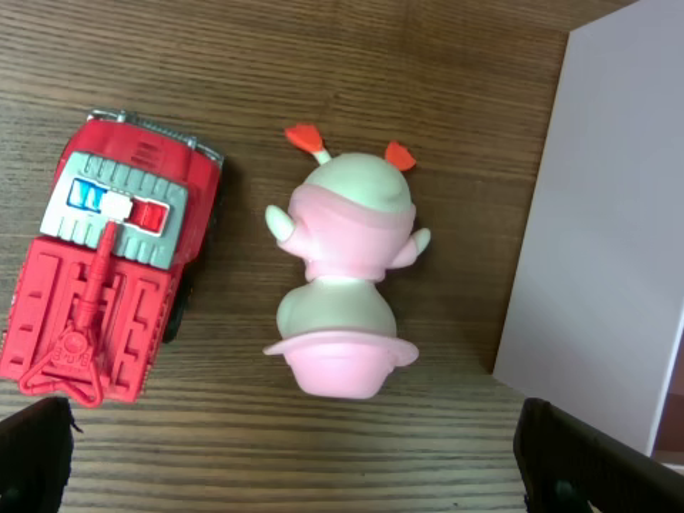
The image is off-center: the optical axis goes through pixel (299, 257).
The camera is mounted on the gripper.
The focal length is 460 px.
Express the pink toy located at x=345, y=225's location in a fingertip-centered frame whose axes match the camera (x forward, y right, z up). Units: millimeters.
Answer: (91, 20, 46)
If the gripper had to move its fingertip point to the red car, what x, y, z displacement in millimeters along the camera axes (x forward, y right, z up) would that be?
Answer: (49, -61, 20)
